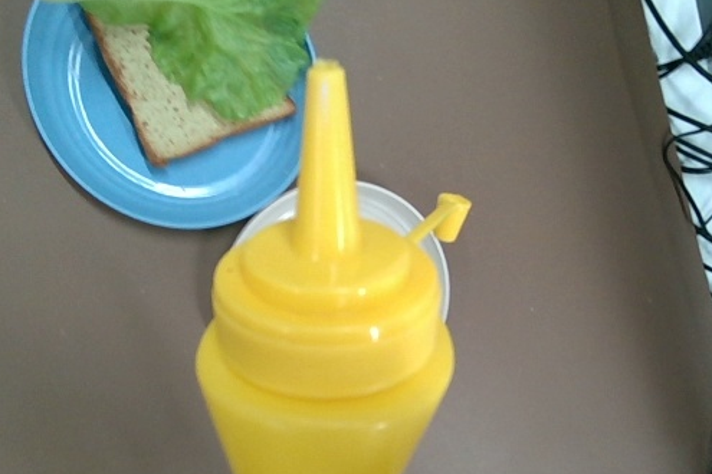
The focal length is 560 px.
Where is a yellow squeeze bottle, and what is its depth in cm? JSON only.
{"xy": [325, 359], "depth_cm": 7.8}
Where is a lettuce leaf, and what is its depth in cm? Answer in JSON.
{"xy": [226, 22], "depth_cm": 36.3}
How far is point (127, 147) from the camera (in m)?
0.395
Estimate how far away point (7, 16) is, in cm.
36.0
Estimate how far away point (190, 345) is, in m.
0.453
